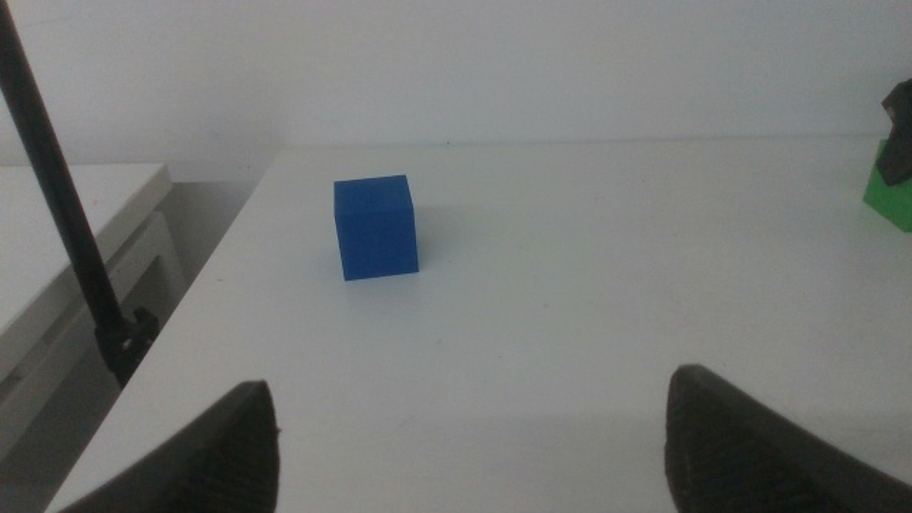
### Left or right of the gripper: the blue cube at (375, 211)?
left

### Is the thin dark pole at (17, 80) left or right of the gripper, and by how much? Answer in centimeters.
left by 27.4 centimeters

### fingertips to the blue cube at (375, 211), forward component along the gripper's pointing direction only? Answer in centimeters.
30.3 centimeters

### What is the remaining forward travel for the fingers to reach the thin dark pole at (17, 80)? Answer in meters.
0.312 meters

